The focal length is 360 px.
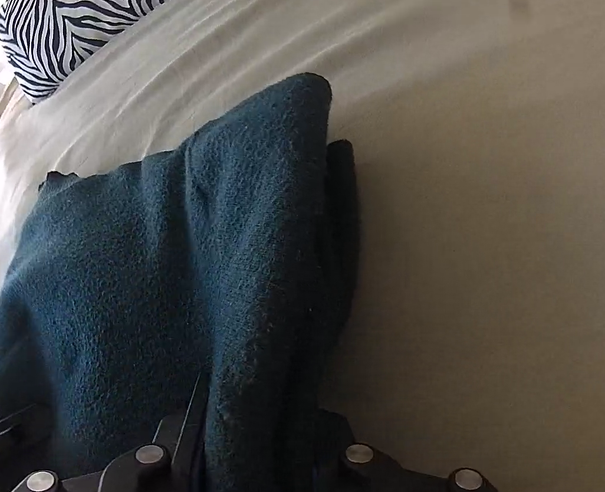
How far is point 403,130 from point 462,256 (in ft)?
0.216

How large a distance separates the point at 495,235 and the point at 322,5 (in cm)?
21.1

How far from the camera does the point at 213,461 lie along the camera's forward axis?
0.073 m

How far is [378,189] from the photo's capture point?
0.487ft

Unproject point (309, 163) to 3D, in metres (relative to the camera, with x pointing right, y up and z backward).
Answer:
(0.002, 0.026, -0.112)

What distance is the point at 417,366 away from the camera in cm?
11.3

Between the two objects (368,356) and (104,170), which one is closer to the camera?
(368,356)

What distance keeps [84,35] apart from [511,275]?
670 mm

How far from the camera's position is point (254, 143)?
12.8cm

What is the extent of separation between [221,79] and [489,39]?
0.581 feet

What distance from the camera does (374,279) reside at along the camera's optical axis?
0.133 metres

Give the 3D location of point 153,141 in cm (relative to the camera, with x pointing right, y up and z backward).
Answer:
(-10.1, 7.5, -23.1)

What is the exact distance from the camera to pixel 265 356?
0.086 meters

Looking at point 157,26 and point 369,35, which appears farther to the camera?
point 157,26

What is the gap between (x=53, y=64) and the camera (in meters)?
0.484

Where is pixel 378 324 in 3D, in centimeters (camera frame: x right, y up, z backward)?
(2.7, -2.7, -12.5)

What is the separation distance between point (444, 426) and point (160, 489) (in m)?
0.087

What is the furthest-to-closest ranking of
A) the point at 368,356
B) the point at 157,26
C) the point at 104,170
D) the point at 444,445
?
1. the point at 157,26
2. the point at 104,170
3. the point at 368,356
4. the point at 444,445

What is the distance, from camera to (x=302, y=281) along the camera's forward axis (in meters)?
0.096

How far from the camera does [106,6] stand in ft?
1.434

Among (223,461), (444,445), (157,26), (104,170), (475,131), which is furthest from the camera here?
(157,26)

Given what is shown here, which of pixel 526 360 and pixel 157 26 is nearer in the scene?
pixel 526 360
